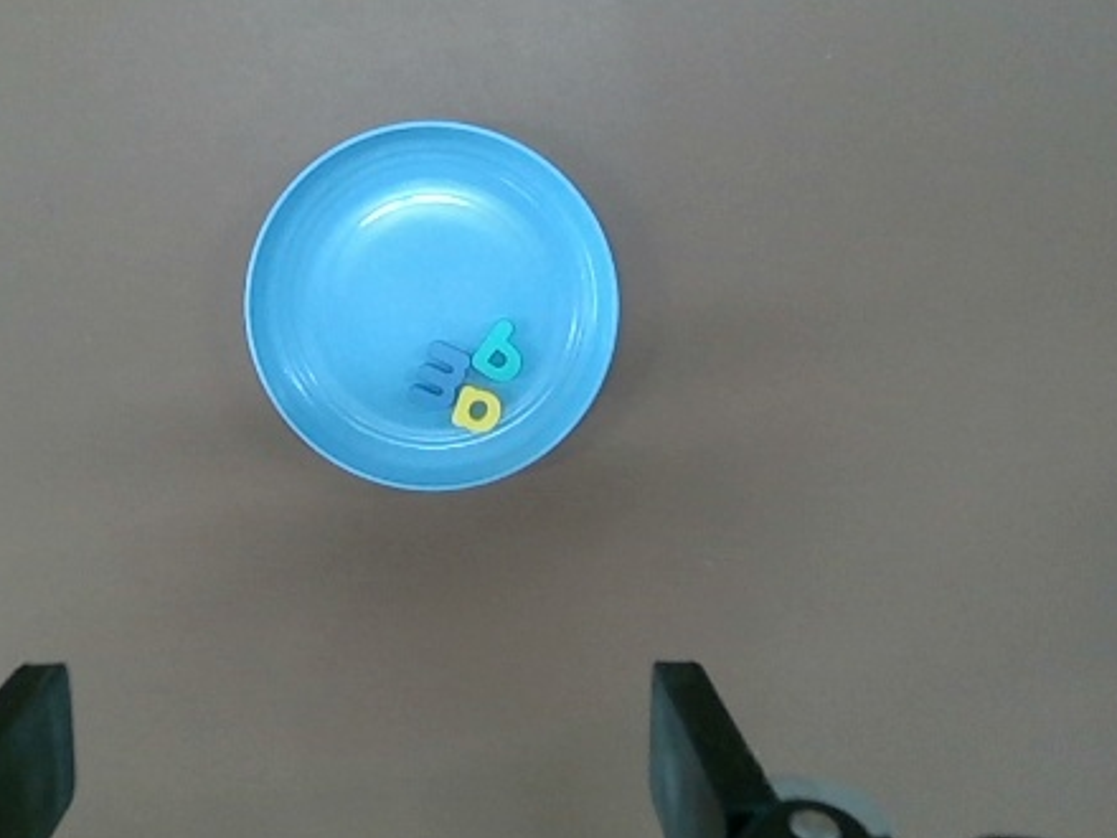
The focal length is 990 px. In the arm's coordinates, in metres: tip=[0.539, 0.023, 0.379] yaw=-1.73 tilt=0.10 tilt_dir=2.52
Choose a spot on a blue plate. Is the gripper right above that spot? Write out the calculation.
Blue plate: at (427, 232)
Going straight down, the gripper lands at: (439, 303)
Offset right in the image ~ -0.005 m
Offset up in the image ~ 0.039 m
Image right, in the arm's axes = (cos(yaw), sin(yaw)) = (cos(-1.73), sin(-1.73)) = (-0.159, -0.987)
Image up, in the arm's axes = (-sin(yaw), cos(yaw)) = (0.987, -0.159)
Move = offset right * image right + offset up * image up = -0.005 * (-0.159, -0.987) + 0.039 * (0.987, -0.159) = (0.039, -0.001) m
New position = tip + move = (0.539, 0.023) + (0.039, -0.001) = (0.578, 0.022) m
Length of the move = sqrt(0.039**2 + (-0.001)**2) = 0.039 m
Lined up (within 0.02 m)? 0.039 >= 0.02, so no
